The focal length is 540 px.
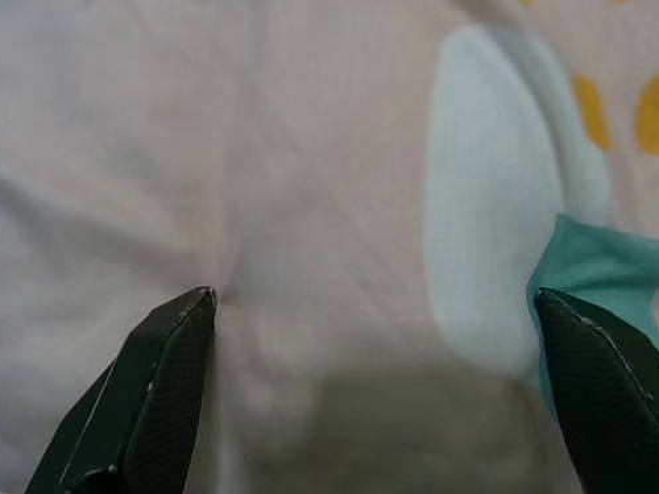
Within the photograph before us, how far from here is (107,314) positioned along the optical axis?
11.6 centimetres

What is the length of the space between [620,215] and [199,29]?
103 mm

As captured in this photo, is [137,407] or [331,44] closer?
[137,407]

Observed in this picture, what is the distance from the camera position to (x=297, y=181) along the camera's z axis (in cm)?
10.6

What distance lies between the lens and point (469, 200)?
104 mm

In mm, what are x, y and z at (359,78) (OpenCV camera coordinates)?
(6, -35, 108)

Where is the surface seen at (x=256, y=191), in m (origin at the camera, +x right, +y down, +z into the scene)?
(-0.015, -0.012, 0.110)

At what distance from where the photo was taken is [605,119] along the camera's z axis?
0.12 metres

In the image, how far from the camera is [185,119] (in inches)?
4.61

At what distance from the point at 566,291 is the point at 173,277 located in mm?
84

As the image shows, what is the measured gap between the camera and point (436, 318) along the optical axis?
0.322 feet

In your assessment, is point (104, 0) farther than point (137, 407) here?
Yes

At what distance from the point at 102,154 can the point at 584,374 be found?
109 millimetres

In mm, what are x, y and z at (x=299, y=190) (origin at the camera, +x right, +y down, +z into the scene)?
(-6, -11, 105)

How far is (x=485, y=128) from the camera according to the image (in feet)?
0.35

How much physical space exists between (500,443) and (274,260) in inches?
2.19

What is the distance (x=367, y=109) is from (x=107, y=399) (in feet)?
0.23

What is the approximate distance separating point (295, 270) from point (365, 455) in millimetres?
38

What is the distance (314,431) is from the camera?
104mm

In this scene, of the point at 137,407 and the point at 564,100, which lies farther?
the point at 564,100

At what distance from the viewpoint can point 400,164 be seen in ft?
0.34
